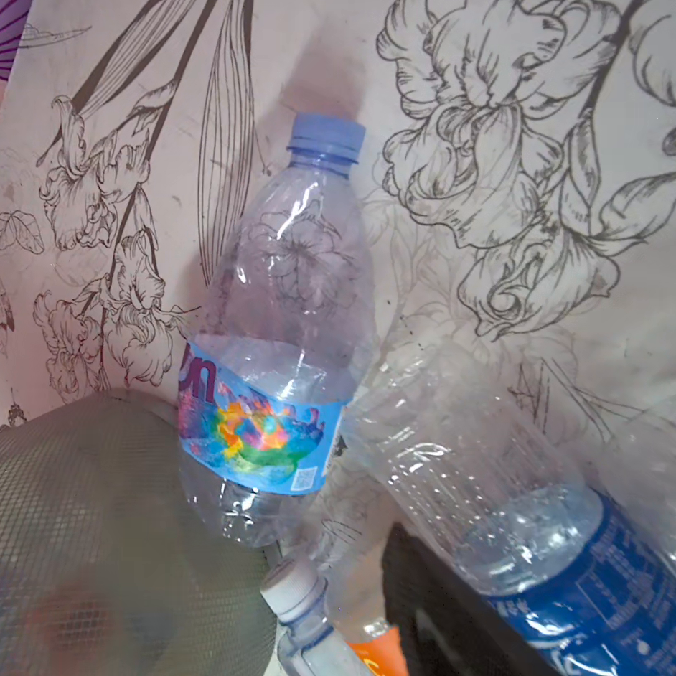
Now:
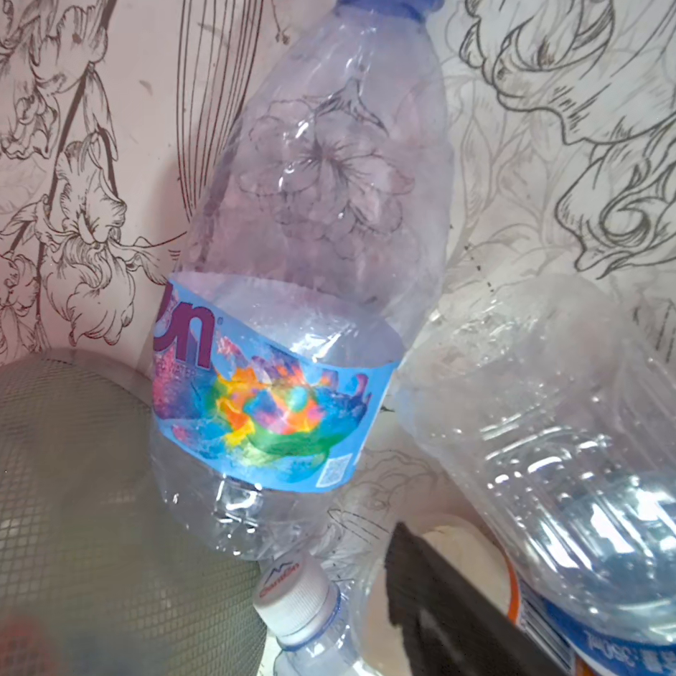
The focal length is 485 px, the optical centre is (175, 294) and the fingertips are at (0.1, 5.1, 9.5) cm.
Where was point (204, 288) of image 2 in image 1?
[212, 346]
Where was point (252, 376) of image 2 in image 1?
[239, 408]
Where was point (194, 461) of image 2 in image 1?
[204, 469]
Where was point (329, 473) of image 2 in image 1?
[300, 480]
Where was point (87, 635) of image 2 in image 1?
[132, 592]
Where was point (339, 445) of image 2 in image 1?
[304, 459]
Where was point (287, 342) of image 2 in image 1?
[262, 386]
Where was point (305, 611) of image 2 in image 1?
[296, 595]
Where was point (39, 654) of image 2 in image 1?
[99, 602]
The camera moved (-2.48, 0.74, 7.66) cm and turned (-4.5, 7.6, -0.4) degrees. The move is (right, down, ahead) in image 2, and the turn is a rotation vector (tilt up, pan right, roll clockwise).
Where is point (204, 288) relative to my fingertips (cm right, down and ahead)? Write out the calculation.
Same point in image 1: (212, 346)
Lens distortion: small
Without the rotation = (212, 346) rotated by (4.5, -7.6, 0.4) degrees = (147, 308)
Disparity in x = 147 - 204 = -57 px
Pixels from centre = 147 - 175 = -28 px
Depth = (focal length · move right - pixels from centre · move ahead) / disparity = (485 · (-2.48) - (-28) · 7.66) / (-57) = (-1202.8 - (-214.48)) / (-57) = -988.32 / (-57) = 17.3 cm
Right of the camera = (x - centre x) · depth / focal length = (204 - 175) · 17.3 / 485 = 1.0 cm
Down from the camera = (y - centre y) · depth / focal length = (288 - 294) · 17.3 / 485 = -0.2 cm
Offset = (right, down, depth) - fingertips = (1.0, -0.2, 17.3) - (0.1, 5.1, 9.5) = (0.9, -5.3, 7.8) cm
Between the fingers? no
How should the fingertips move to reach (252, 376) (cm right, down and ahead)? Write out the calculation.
Same point in image 1: (239, 408)
Lens distortion: small
Without the rotation = (239, 408) rotated by (4.5, -7.6, 0.4) degrees = (173, 368)
Disparity in x = 173 - 252 = -79 px
Pixels from centre = 173 - 175 = -2 px
Depth = (focal length · move right - pixels from centre · move ahead) / disparity = (485 · (-2.48) - (-2) · 7.66) / (-79) = (-1202.8 - (-15.32)) / (-79) = -1187.48 / (-79) = 15.0 cm
Right of the camera = (x - centre x) · depth / focal length = (252 - 175) · 15.0 / 485 = 2.4 cm
Down from the camera = (y - centre y) · depth / focal length = (376 - 294) · 15.0 / 485 = 2.5 cm
Offset = (right, down, depth) - fingertips = (2.4, 2.5, 15.0) - (0.1, 5.1, 9.5) = (2.3, -2.6, 5.5) cm
Between the fingers? no
